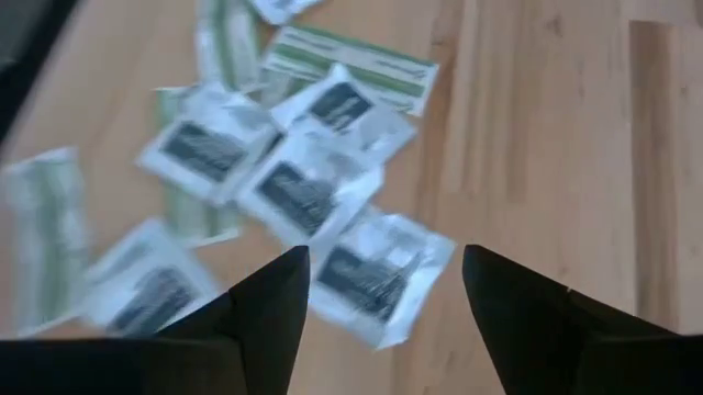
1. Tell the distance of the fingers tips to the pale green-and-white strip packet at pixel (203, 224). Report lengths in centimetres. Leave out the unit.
10.1
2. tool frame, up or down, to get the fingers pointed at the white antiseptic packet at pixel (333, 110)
up
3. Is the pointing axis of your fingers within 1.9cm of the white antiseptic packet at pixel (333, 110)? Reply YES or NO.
NO
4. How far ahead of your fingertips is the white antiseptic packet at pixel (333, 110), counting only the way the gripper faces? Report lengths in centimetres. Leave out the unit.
8.7
